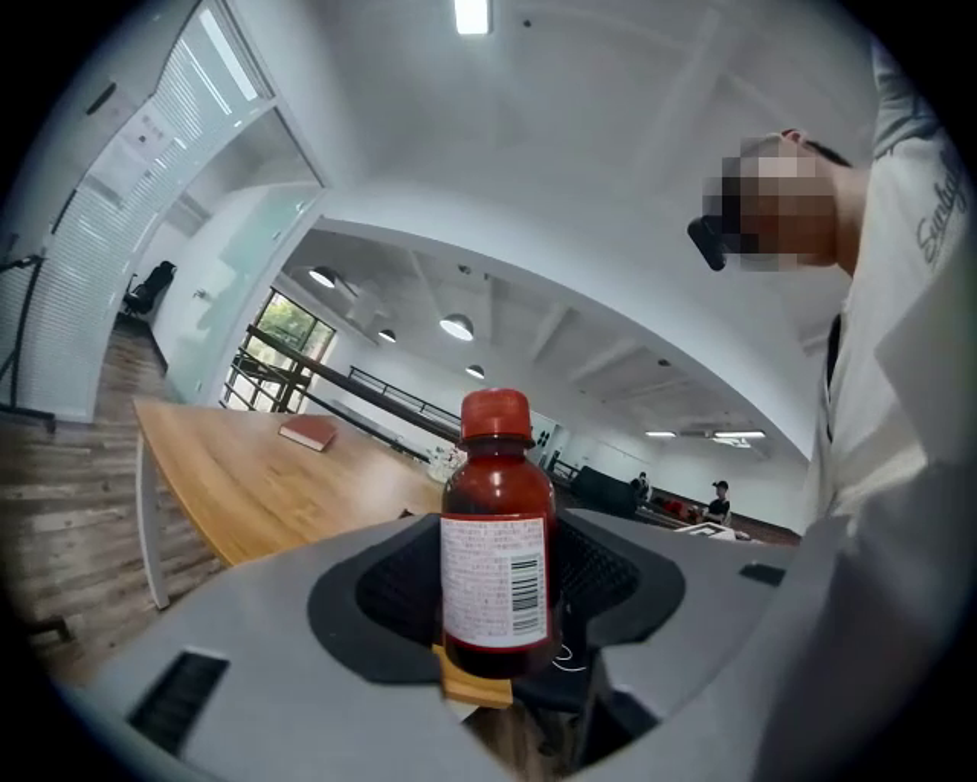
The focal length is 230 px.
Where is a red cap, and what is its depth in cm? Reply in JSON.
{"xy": [490, 411], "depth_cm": 9.2}
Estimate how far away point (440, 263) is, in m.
3.873
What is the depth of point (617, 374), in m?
4.645
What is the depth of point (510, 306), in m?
4.487
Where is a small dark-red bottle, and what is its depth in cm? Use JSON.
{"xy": [499, 575], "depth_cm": 6.8}
